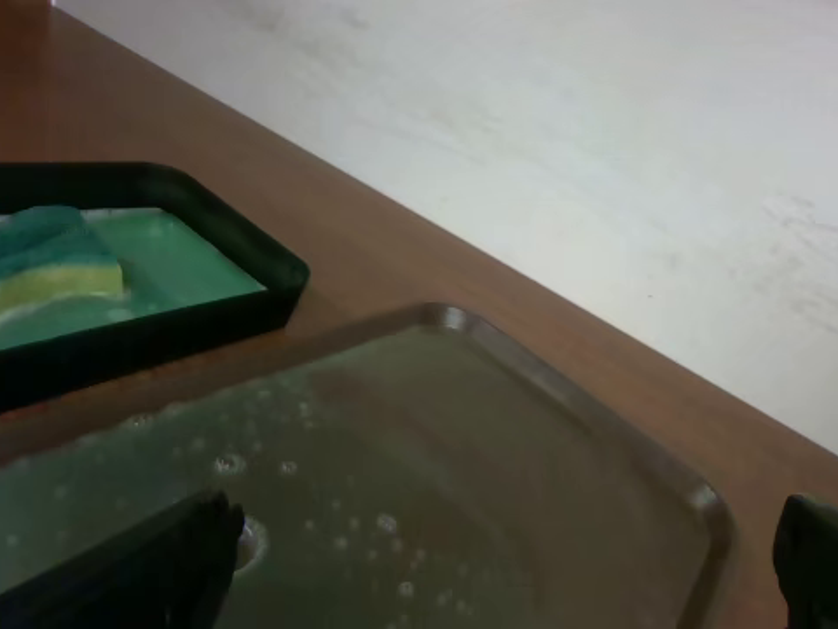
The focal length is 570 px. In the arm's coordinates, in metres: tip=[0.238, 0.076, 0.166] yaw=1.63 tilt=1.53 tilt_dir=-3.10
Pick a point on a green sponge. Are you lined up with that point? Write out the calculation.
Green sponge: at (32, 261)
Spot straight below the gripper: below the picture
Offset right in the picture ≈ -0.237 m
Offset up in the picture ≈ 0.233 m
Picture right, in the arm's axes = (cos(yaw), sin(yaw)) = (cos(1.63), sin(1.63)) = (-0.059, 0.998)
Picture up, in the arm's axes = (-sin(yaw), cos(yaw)) = (-0.998, -0.059)
Move = offset right × picture right + offset up × picture up = -0.237 × (-0.059, 0.998) + 0.233 × (-0.998, -0.059) = (-0.219, -0.250) m
Goal = tip + move = (0.238, 0.076) + (-0.219, -0.250) = (0.019, -0.174) m
Length of the move = √((-0.219)² + (-0.250)²) = 0.332 m
Lined up (within 0.02 m)? 0.332 ≥ 0.02, so no
